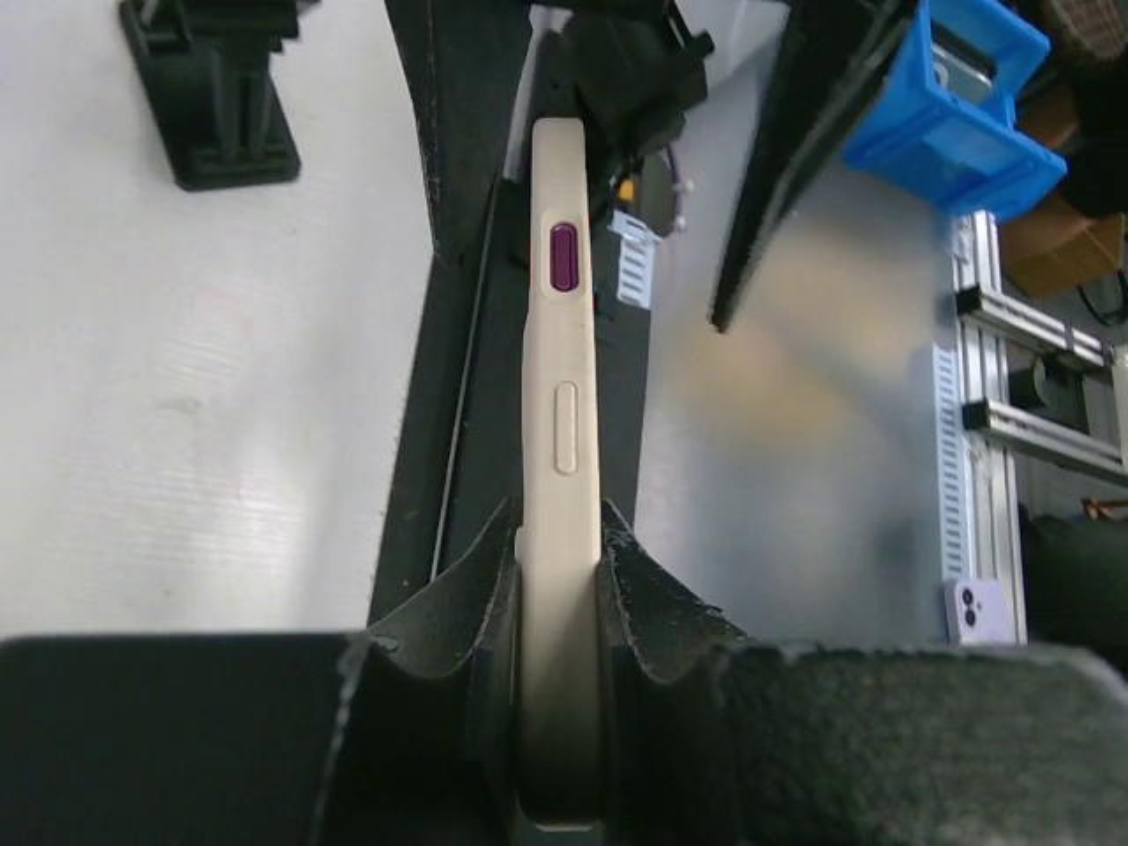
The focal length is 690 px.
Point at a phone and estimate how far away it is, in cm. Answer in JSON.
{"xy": [561, 406], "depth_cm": 12.0}
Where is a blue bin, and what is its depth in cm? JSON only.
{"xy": [952, 106], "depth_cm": 57.5}
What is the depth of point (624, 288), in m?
0.513
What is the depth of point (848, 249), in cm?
65.3
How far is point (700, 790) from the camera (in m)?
0.041
